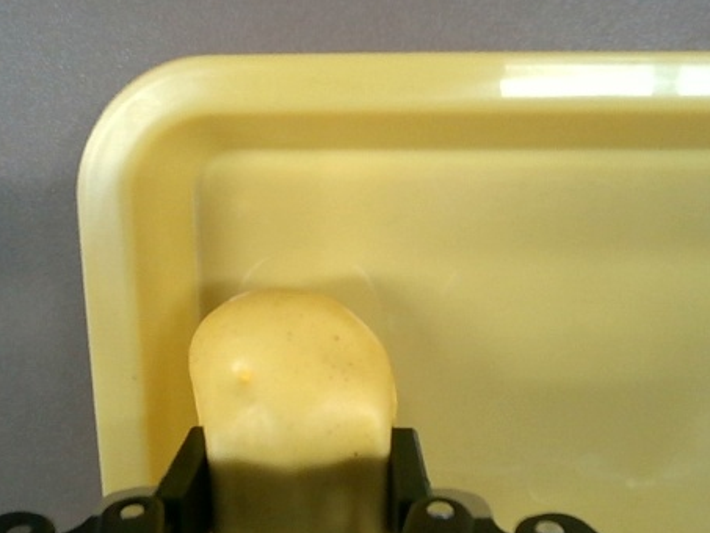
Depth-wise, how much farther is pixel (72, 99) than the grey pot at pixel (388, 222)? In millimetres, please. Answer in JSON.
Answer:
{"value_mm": null}
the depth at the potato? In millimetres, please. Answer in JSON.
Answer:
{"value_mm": 135}
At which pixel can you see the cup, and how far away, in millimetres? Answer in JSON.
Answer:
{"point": null, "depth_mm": null}
